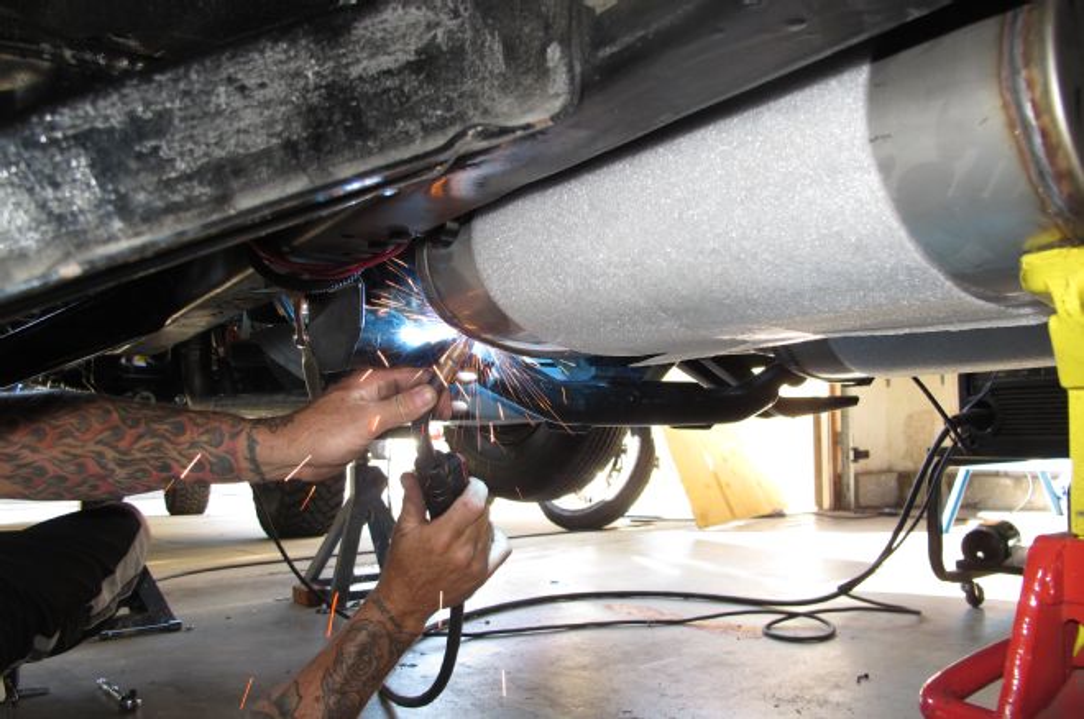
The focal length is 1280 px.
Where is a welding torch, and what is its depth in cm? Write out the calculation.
Pixel: (439, 499)
Opposite edges: (429, 703), (455, 342)
Span in the image = sqrt((455 - 429)^2 + (703 - 342)^2) = 362 px
Physical span: about 36.7 cm
Depth = focal length * physical span / span in the image = 1280 * 36.7 / 362 = 129.8 cm
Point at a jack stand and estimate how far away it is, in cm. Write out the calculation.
Pixel: (350, 537)
Opposite edges: (317, 606), (378, 470)
Span in the image = sqrt((378 - 317)^2 + (606 - 470)^2) = 149 px
Physical span: about 26.5 cm
Depth = focal length * physical span / span in the image = 1280 * 26.5 / 149 = 227.7 cm
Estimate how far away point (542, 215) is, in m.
1.111
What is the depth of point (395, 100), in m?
0.953
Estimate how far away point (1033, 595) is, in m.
1.052
